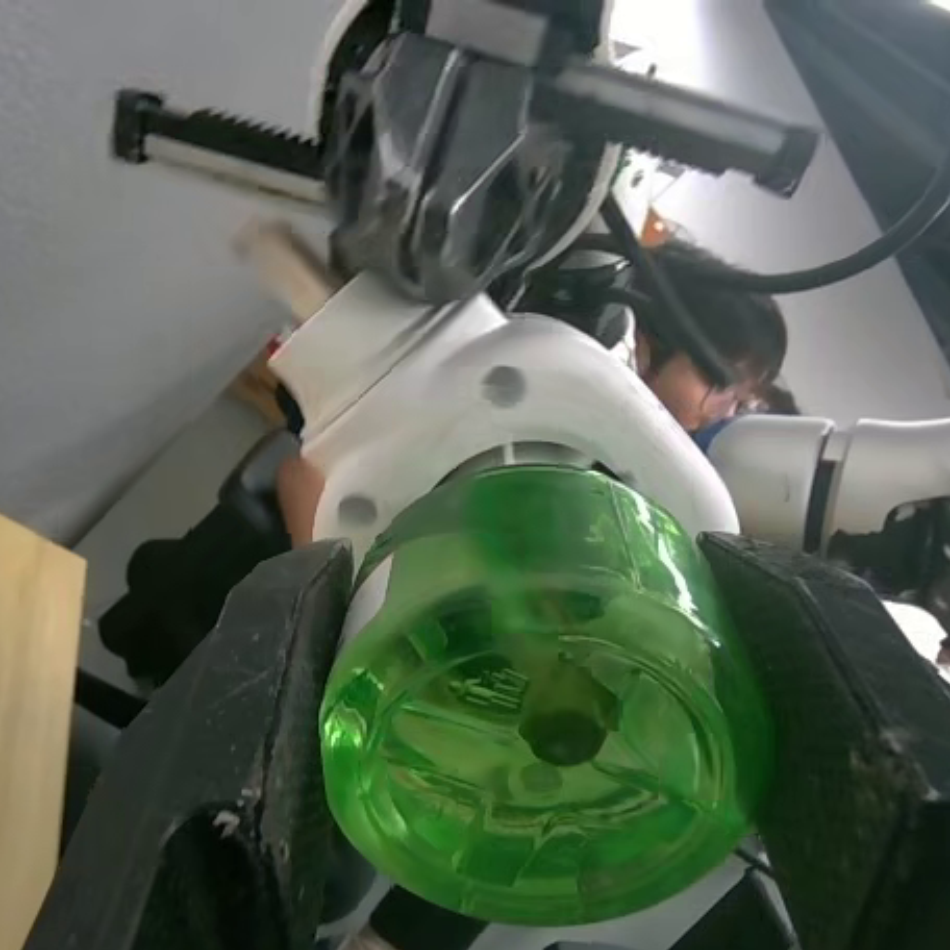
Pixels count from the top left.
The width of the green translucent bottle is 4 centimetres.
